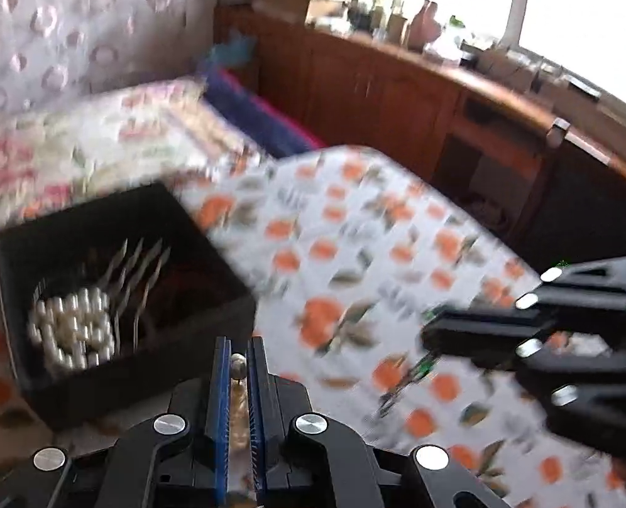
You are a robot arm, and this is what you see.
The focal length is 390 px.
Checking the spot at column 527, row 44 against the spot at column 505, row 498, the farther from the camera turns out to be the spot at column 527, row 44.
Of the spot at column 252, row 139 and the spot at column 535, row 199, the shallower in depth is the spot at column 535, row 199.
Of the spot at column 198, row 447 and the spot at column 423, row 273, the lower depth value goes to the spot at column 198, row 447.
